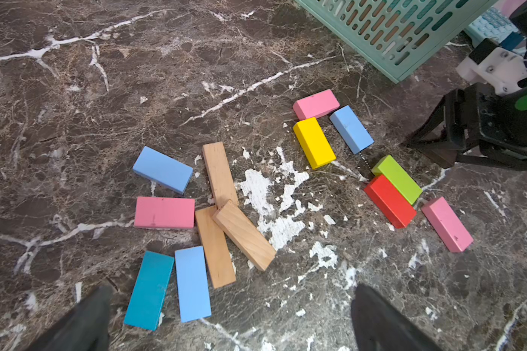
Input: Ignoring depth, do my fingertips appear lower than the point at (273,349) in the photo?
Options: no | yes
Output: no
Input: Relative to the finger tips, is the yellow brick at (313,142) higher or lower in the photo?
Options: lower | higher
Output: higher
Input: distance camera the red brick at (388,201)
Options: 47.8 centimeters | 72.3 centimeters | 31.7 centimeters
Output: 31.7 centimeters
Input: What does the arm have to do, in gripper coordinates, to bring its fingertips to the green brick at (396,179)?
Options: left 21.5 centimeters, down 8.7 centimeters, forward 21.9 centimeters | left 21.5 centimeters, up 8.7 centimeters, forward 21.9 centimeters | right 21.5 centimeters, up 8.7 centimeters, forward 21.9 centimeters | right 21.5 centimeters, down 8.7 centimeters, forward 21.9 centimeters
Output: right 21.5 centimeters, down 8.7 centimeters, forward 21.9 centimeters
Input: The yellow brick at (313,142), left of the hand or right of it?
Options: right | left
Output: right
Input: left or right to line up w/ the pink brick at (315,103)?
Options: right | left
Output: right
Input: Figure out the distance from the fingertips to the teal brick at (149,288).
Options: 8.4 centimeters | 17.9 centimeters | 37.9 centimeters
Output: 17.9 centimeters
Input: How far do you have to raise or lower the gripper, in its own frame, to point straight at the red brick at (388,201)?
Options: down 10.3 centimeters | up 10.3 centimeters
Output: down 10.3 centimeters
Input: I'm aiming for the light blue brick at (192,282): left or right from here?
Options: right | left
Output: left
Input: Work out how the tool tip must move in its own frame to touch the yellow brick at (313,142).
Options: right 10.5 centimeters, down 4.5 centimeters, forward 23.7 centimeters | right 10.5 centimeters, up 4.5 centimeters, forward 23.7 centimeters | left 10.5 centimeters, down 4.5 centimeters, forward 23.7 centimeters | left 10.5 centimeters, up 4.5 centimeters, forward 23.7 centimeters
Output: right 10.5 centimeters, down 4.5 centimeters, forward 23.7 centimeters
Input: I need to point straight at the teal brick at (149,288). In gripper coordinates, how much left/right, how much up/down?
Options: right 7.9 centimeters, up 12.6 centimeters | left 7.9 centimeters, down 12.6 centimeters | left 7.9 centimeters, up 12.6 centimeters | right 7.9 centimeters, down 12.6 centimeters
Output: left 7.9 centimeters, down 12.6 centimeters
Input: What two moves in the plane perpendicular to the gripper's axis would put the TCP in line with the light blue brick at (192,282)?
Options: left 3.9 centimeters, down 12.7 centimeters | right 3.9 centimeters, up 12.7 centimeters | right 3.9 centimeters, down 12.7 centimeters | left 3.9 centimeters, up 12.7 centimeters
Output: left 3.9 centimeters, down 12.7 centimeters
